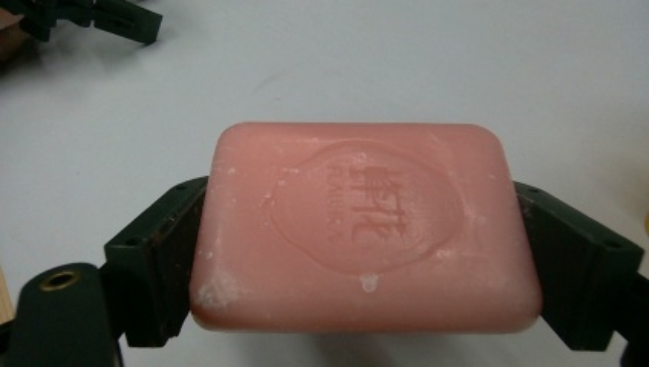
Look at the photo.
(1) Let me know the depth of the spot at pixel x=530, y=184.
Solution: 153 mm
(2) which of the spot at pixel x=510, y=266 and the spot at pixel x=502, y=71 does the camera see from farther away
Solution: The spot at pixel x=502, y=71
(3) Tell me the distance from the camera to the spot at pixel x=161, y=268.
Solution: 66 mm
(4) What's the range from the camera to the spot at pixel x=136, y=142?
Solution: 193 mm
